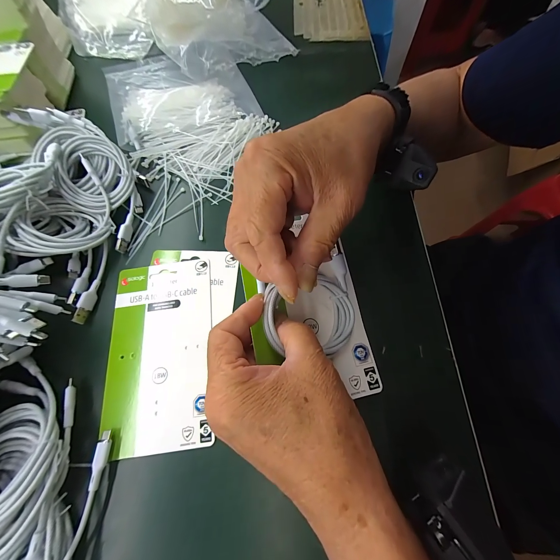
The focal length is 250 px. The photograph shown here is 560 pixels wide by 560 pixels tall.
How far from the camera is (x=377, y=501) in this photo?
12.6 cm

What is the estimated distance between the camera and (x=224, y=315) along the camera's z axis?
26.0cm

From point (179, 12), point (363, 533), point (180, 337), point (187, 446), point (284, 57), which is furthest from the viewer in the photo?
point (284, 57)

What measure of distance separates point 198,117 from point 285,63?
7.12 inches

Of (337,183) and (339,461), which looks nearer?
(339,461)

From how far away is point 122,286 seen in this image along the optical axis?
0.273 m

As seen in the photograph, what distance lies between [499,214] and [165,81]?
1.064 meters

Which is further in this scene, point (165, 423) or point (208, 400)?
point (165, 423)

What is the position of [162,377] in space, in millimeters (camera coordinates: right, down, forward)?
(-109, 90, 236)

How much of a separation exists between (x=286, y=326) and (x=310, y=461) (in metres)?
0.081

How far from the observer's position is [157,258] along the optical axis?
28.6 centimetres

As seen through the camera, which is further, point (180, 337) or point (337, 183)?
point (180, 337)

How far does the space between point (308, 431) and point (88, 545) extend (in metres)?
0.219

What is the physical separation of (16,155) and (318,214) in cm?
43.5

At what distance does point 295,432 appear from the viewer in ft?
0.431

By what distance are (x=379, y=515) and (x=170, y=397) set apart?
0.594ft

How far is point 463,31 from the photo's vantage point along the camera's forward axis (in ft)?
4.486

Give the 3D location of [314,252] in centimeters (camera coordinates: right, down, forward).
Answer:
(2.2, -1.8, 16.2)

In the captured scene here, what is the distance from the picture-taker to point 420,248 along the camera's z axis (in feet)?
1.187

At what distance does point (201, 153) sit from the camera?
34.0 centimetres

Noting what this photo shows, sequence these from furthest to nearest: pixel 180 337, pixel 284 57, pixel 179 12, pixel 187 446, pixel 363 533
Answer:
pixel 284 57, pixel 179 12, pixel 180 337, pixel 187 446, pixel 363 533

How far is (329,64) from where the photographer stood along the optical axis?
420 millimetres

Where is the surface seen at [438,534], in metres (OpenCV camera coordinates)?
(0.084, 0.135, 0.136)
